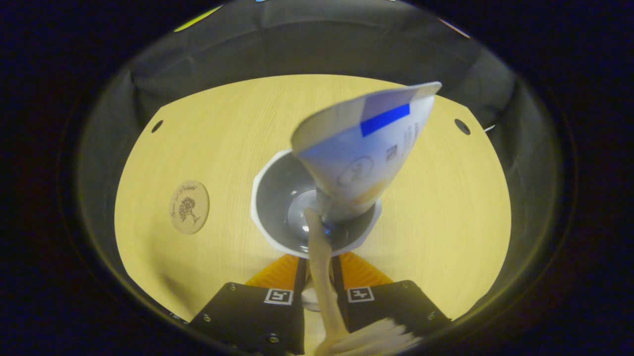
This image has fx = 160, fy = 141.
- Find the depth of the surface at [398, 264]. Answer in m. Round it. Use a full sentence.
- The z-distance from the camera to the surface at [398, 264] is 0.15 m.
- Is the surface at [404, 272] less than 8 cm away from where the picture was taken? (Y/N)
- N
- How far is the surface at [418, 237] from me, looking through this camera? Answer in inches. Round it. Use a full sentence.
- From the lens, the surface at [418, 237] is about 6 in away.
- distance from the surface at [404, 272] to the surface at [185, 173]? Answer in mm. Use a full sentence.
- The surface at [404, 272] and the surface at [185, 173] are 355 mm apart.
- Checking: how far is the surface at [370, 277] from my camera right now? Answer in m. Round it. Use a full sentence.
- The surface at [370, 277] sits 0.08 m from the camera.
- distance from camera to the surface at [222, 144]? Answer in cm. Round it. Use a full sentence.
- Seen from the camera, the surface at [222, 144] lies at a depth of 22 cm.
